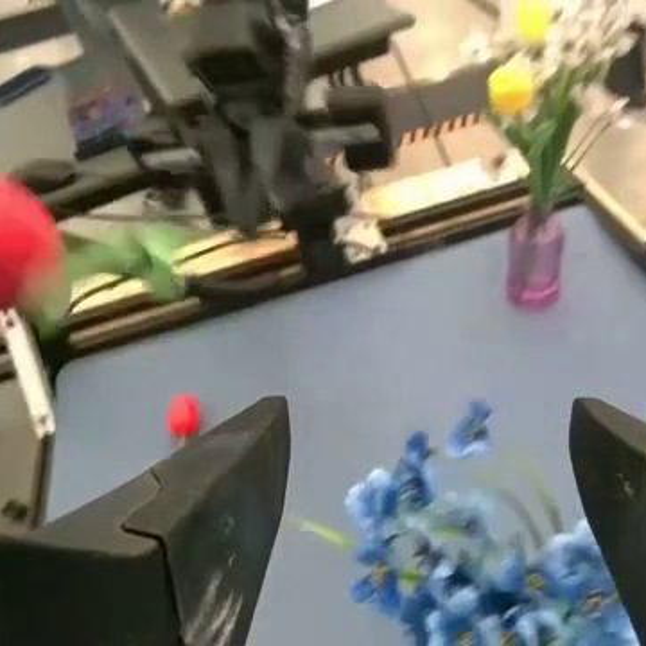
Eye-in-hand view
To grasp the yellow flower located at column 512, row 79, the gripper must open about 3.5 cm.
